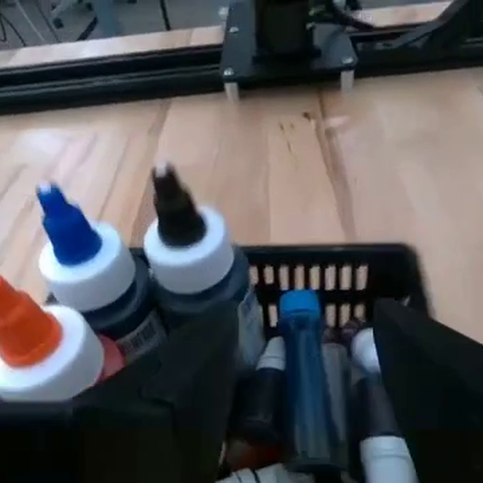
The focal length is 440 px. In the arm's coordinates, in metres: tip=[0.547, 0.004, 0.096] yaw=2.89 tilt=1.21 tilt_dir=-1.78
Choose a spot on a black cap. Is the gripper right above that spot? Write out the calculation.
Black cap: at (180, 220)
Going straight down, the gripper lands at: (316, 424)
Offset right in the picture ~ -0.037 m
Offset up in the picture ~ 0.035 m
Picture right, in the arm's axes = (cos(yaw), sin(yaw)) = (cos(2.89), sin(2.89)) = (-0.969, 0.249)
Picture up, in the arm's axes = (-sin(yaw), cos(yaw)) = (-0.249, -0.969)
Move = offset right * picture right + offset up * picture up = -0.037 * (-0.969, 0.249) + 0.035 * (-0.249, -0.969) = (0.027, -0.043) m
Target = tip + move = (0.547, 0.004) + (0.027, -0.043) = (0.574, -0.039) m
Distance to move = sqrt(0.027**2 + (-0.043)**2) = 0.051 m
Lined up (within 0.02 m)? 0.051 >= 0.02, so no
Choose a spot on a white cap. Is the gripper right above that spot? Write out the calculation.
White cap: at (189, 267)
Going straight down, the gripper lands at: (316, 424)
Offset right in the picture ~ -0.036 m
Offset up in the picture ~ 0.029 m
Picture right, in the arm's axes = (cos(yaw), sin(yaw)) = (cos(2.89), sin(2.89)) = (-0.969, 0.249)
Picture up, in the arm's axes = (-sin(yaw), cos(yaw)) = (-0.249, -0.969)
Move = offset right * picture right + offset up * picture up = -0.036 * (-0.969, 0.249) + 0.029 * (-0.249, -0.969) = (0.028, -0.037) m
Target = tip + move = (0.547, 0.004) + (0.028, -0.037) = (0.575, -0.033) m
Distance to move = sqrt(0.028**2 + (-0.037)**2) = 0.046 m
Lined up (within 0.02 m)? 0.046 >= 0.02, so no
